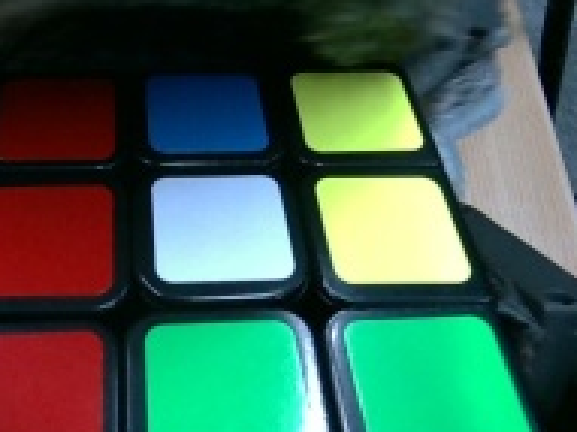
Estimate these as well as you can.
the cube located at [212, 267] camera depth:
80 mm.
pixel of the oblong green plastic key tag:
Not found.
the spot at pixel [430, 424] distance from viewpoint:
72 mm.
